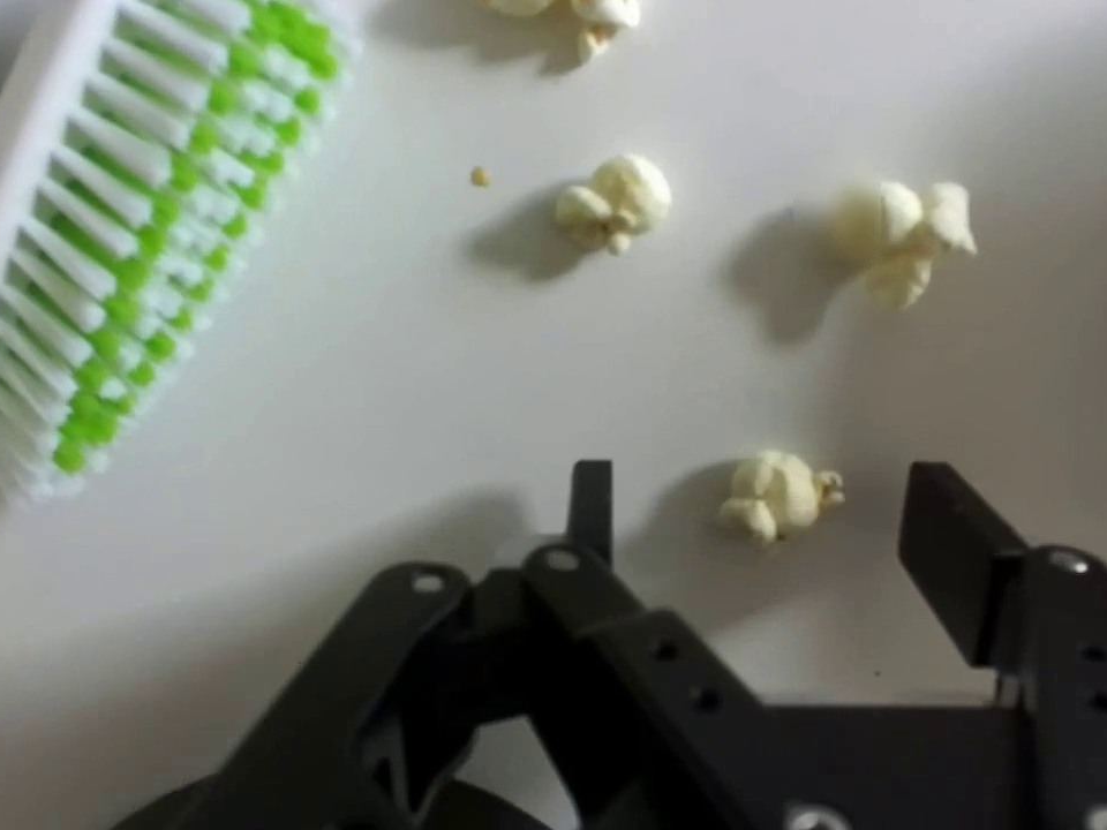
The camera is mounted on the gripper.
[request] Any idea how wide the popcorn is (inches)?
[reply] 0.7 inches
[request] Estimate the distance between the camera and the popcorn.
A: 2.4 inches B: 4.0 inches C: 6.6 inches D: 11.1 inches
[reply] C: 6.6 inches
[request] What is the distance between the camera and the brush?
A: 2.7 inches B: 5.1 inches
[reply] B: 5.1 inches
